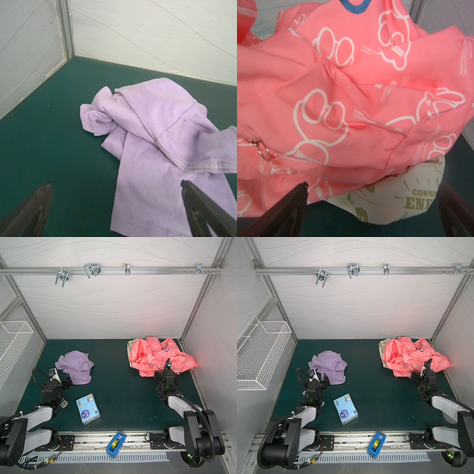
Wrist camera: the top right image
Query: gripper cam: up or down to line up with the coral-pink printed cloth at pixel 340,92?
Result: up
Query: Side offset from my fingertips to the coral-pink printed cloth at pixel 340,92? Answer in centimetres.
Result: left: 2.1 centimetres
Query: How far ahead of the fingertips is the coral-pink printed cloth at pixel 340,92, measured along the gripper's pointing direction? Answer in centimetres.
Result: 4.4 centimetres
